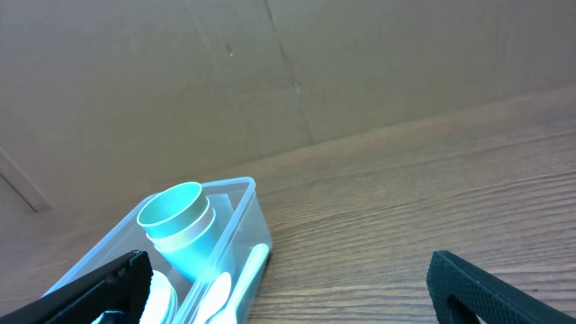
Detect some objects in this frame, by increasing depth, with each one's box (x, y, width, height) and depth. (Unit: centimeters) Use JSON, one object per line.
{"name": "white plastic spoon", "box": [210, 244, 59, 80], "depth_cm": 35.8}
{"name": "clear plastic bin", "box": [45, 177, 228, 147], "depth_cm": 38.1}

